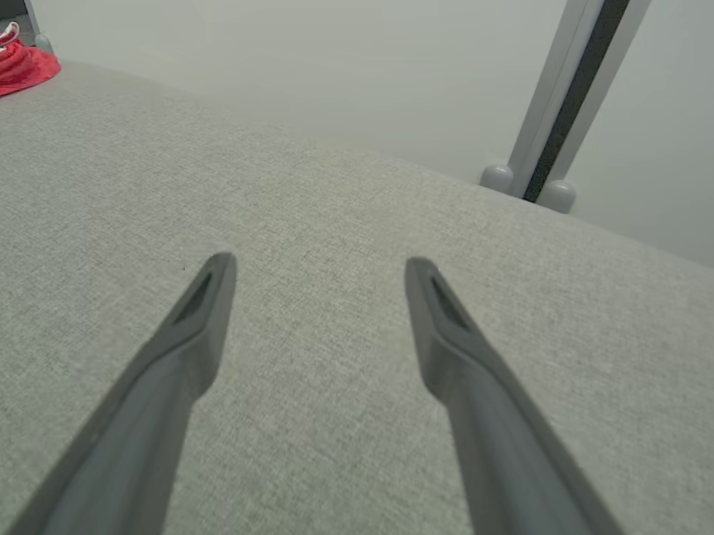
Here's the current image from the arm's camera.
Estimate the distance from the camera to the spot at pixel (261, 169).
approx. 28.6 cm

Can you tell how far the spot at pixel (326, 229) is from the camera?
approx. 24.1 cm

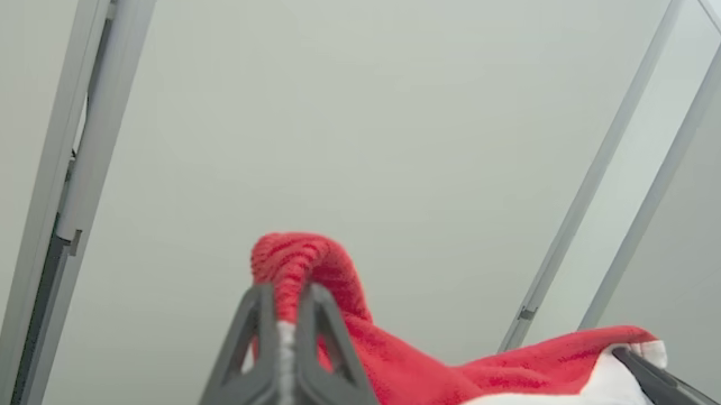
Estimate the distance from the camera to the spot at pixel (540, 266).
approx. 127.6 cm

Can you tell how far the spot at pixel (465, 135) is from the camera?
approx. 98.2 cm

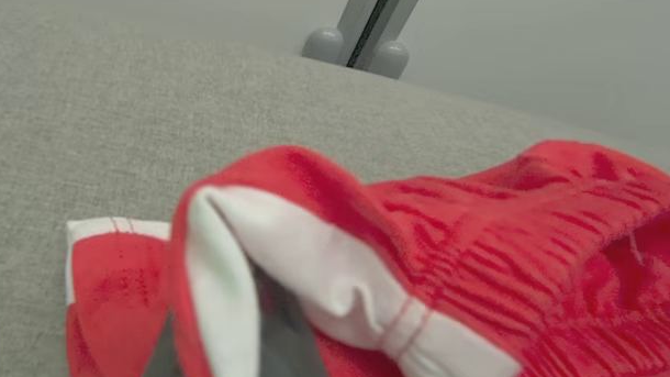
Estimate the distance from the camera to the spot at pixel (42, 152).
approx. 16.6 cm

Can you tell how far the spot at pixel (339, 59) is from the camera?
approx. 58.9 cm

